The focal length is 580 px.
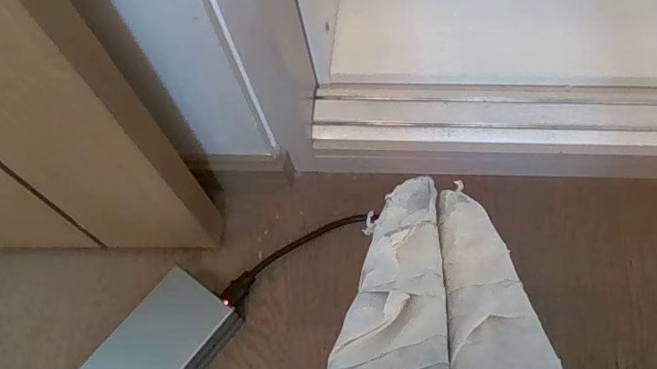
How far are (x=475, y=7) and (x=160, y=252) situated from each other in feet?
1.857

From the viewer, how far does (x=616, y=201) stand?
75.5 centimetres

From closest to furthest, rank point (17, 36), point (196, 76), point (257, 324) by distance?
1. point (17, 36)
2. point (196, 76)
3. point (257, 324)

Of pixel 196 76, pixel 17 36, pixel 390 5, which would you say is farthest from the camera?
pixel 390 5

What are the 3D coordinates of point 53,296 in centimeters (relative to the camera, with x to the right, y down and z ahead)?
(-36.6, 15.0, 79.5)

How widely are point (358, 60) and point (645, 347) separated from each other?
530 millimetres

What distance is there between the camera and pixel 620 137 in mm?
719

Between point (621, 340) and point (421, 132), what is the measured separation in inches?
14.23

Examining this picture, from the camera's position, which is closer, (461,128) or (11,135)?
(11,135)

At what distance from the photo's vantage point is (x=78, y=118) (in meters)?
0.512

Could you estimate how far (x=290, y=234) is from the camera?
790 mm

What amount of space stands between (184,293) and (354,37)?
0.424 metres

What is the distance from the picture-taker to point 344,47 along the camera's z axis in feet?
2.750

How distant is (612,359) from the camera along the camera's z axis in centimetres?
65.7

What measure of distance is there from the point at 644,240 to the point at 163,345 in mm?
620

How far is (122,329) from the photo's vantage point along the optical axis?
27.72 inches

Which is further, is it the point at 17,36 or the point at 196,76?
the point at 196,76

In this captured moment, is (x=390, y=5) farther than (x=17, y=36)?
Yes

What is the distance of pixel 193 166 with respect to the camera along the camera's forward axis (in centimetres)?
78.8

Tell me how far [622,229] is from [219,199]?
0.548 metres

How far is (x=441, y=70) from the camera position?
2.626 feet

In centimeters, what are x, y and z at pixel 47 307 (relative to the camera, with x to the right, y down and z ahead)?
(-37.0, 16.4, 78.9)

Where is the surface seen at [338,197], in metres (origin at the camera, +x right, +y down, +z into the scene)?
(0.015, 0.018, 0.808)
